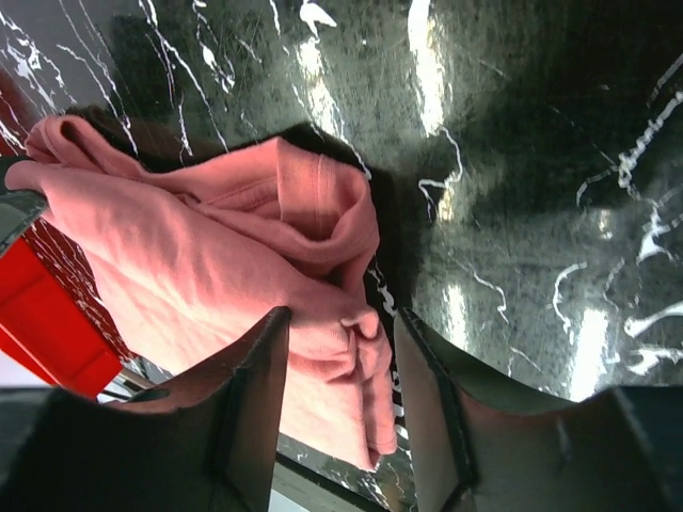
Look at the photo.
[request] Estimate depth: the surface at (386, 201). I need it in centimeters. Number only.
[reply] 16.8
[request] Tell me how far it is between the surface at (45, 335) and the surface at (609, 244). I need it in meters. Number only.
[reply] 0.616
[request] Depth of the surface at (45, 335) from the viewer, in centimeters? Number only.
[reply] 52.4
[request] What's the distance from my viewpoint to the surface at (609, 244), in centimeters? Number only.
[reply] 13.1
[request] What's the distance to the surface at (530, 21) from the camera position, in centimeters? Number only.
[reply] 10.6
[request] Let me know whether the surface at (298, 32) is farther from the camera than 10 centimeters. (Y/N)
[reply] Y
